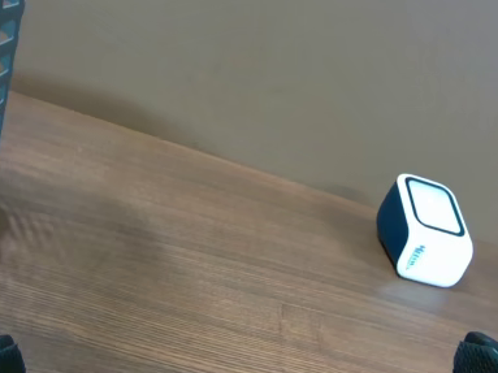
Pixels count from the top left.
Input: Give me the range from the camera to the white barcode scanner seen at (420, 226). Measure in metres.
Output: Close to 0.485 m.
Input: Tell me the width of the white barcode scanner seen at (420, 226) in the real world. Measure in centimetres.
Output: Probably around 11.7 cm.
